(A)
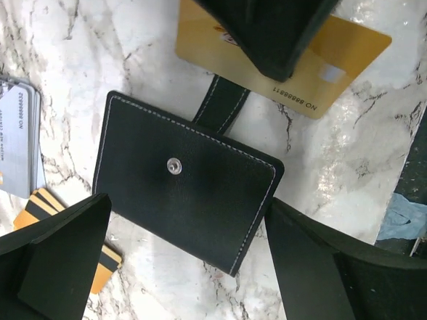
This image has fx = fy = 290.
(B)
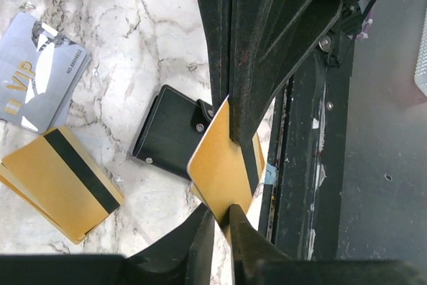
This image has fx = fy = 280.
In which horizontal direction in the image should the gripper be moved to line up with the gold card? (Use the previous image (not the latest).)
right

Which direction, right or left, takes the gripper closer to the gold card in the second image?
left

